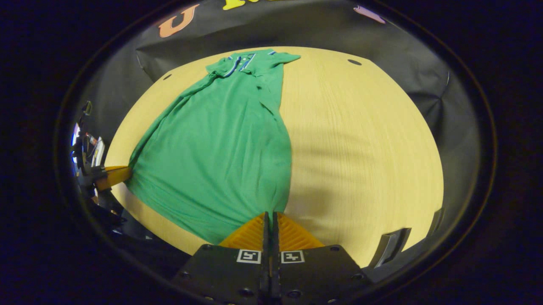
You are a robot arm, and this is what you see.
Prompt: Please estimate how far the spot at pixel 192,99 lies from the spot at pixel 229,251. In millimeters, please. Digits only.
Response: 317

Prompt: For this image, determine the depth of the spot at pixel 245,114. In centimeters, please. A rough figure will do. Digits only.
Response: 21

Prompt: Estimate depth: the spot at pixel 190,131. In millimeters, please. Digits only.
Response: 202

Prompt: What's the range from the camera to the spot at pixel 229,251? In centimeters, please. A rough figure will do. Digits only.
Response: 6

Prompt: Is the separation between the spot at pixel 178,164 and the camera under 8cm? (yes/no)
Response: no

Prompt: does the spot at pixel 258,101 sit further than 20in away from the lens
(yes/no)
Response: no

